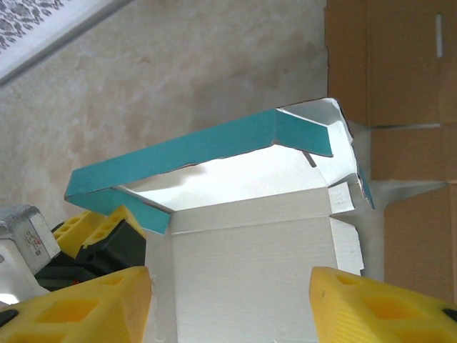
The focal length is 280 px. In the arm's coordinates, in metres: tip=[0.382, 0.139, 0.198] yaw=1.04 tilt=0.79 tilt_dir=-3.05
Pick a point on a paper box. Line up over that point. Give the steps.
Paper box: at (419, 225)
Spot straight below the gripper: (334, 243)
Gap right in the picture ≈ 0.067 m
Gap up in the picture ≈ 0.016 m
Picture right, in the arm's axes = (cos(yaw), sin(yaw)) = (cos(1.04), sin(1.04)) = (0.506, 0.862)
Picture up, in the arm's axes = (-sin(yaw), cos(yaw)) = (-0.862, 0.506)
Move = gap right × picture right + gap up × picture up = 0.067 × (0.506, 0.862) + 0.016 × (-0.862, 0.506) = (0.020, 0.066) m
New position = tip + move = (0.382, 0.139) + (0.020, 0.066) = (0.402, 0.205) m
Length of the move = √(0.020² + 0.066²) = 0.069 m
Lined up to begin with (within 0.02 m)? 0.069 ≥ 0.02, so no
